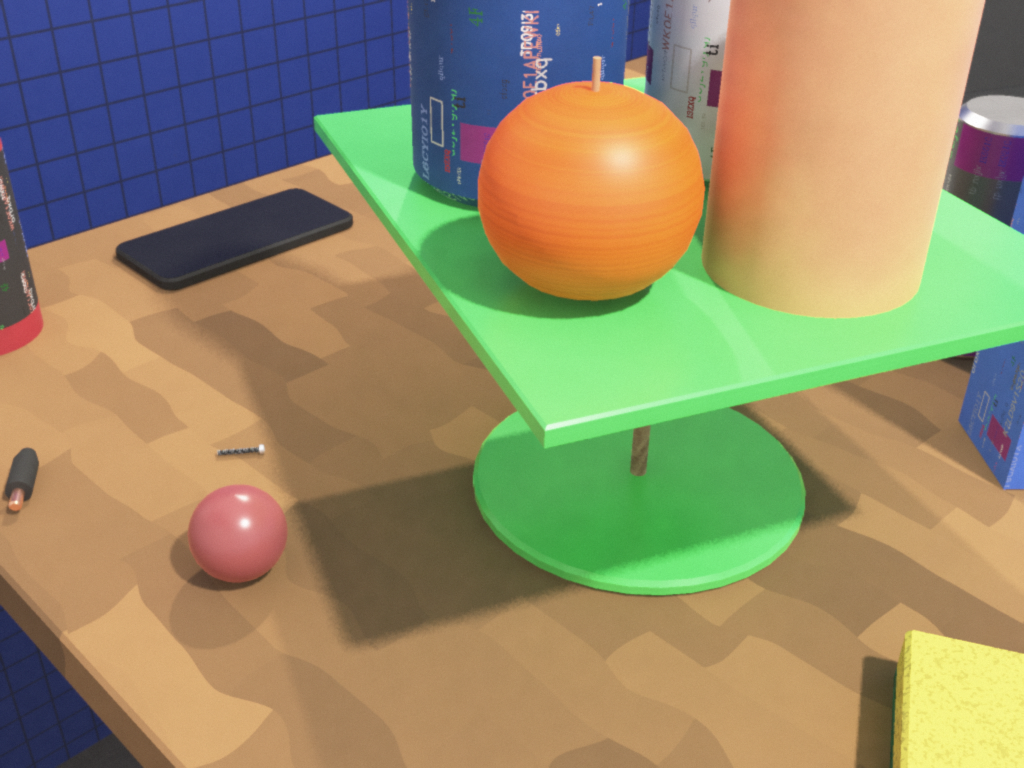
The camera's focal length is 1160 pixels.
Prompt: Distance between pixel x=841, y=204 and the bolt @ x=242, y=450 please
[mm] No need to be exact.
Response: About 315 mm, straight-line.

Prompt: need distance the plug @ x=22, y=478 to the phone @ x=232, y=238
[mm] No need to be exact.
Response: I'd say 259 mm.

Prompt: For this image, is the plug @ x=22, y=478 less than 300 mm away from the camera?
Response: no

